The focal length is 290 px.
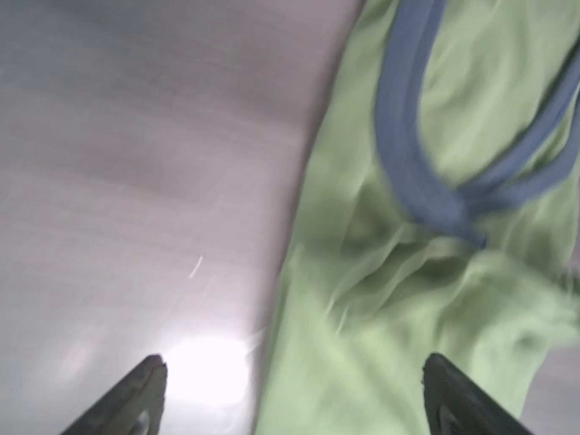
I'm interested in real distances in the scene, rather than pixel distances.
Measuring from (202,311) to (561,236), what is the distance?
0.897 ft

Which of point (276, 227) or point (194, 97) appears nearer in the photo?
point (194, 97)

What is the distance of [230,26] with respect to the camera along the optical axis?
145 mm

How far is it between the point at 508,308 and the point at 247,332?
15.9cm

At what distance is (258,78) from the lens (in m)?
0.152

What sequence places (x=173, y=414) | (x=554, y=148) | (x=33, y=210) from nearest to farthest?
(x=33, y=210) → (x=173, y=414) → (x=554, y=148)

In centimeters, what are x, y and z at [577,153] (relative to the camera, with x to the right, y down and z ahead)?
(22.2, -4.6, 22.1)

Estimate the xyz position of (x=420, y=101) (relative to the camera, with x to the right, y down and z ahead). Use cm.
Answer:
(8.1, -6.7, 17.6)

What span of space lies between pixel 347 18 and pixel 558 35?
16.1 cm

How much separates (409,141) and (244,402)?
0.182 meters

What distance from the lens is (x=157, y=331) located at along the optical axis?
15.9 cm

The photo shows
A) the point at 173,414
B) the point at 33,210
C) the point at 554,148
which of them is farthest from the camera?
the point at 554,148

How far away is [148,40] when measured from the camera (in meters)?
0.136

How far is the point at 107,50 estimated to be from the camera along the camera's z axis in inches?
5.21

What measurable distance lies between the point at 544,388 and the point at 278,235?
0.282 m

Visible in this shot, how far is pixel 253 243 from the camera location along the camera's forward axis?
0.165 metres

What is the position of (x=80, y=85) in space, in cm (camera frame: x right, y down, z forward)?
(-9.9, -5.8, 13.2)

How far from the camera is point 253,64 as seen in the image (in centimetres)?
15.0

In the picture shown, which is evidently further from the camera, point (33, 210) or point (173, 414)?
point (173, 414)

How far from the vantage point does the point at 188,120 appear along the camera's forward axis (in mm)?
146

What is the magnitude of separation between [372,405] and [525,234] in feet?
0.536

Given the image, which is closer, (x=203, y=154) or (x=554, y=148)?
(x=203, y=154)

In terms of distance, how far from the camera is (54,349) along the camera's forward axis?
0.146 meters
